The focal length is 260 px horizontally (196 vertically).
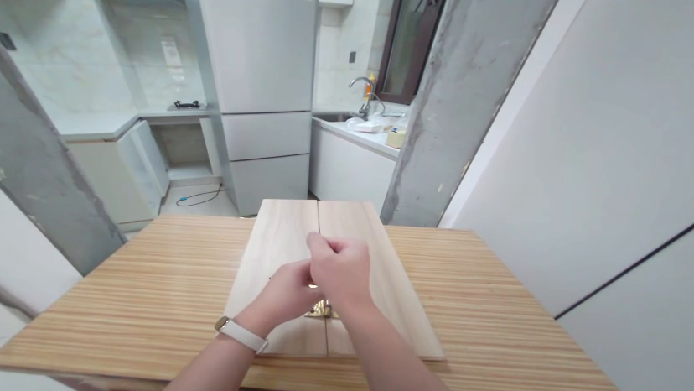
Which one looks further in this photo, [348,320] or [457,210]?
[457,210]

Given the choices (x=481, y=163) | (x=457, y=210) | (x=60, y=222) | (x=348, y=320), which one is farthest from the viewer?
(x=457, y=210)

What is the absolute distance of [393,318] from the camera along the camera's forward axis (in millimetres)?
424

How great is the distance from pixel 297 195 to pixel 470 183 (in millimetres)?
1280

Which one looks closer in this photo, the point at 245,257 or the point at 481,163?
the point at 245,257

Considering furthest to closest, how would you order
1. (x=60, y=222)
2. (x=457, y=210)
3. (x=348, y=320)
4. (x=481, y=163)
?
1. (x=457, y=210)
2. (x=481, y=163)
3. (x=60, y=222)
4. (x=348, y=320)

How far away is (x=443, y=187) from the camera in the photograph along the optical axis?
0.821m

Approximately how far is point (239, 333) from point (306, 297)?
0.092 meters

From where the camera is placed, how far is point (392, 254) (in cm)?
58.4

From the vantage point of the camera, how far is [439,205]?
85.4cm

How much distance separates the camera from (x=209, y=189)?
221.7 cm

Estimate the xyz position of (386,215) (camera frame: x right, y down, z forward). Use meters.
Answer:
(0.152, 0.107, 1.078)

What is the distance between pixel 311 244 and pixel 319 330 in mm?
218

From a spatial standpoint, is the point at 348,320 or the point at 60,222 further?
the point at 60,222

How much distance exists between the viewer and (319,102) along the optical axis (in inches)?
99.54

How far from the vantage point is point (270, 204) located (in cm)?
75.4

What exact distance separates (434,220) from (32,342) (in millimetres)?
967

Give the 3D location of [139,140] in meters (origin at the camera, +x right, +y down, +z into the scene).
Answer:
(-1.372, -0.487, 1.577)

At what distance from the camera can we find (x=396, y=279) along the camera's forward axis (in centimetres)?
50.7

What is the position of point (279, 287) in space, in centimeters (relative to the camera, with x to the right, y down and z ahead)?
(-8.5, 15.4, 30.8)

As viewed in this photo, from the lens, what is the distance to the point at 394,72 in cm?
211.2

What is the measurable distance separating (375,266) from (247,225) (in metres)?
0.343

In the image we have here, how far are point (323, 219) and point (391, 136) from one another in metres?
0.686
